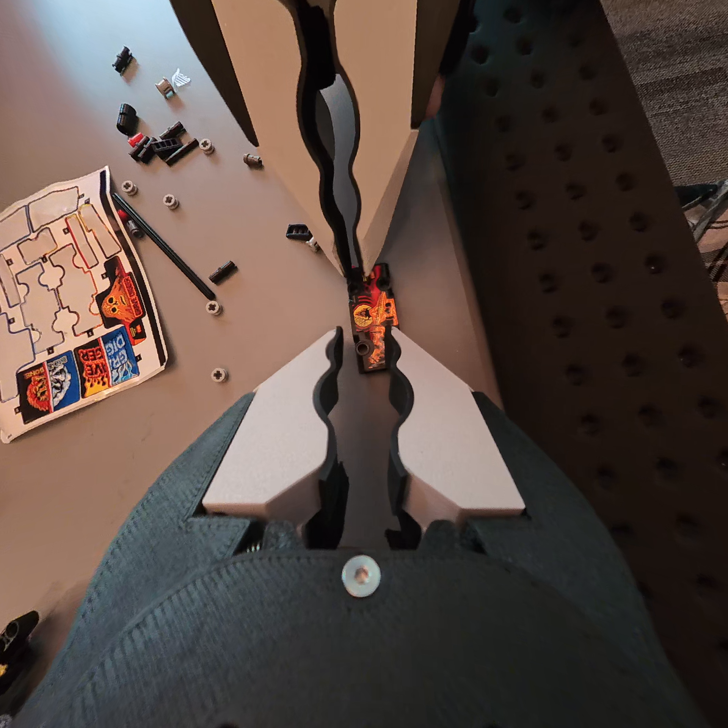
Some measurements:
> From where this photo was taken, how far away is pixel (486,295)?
153 millimeters
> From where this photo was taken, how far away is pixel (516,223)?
146 millimeters
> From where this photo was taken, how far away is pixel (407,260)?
168 millimeters
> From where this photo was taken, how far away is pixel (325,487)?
73 millimeters
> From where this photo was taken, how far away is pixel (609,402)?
129 millimeters
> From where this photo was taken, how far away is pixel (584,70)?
157 millimeters
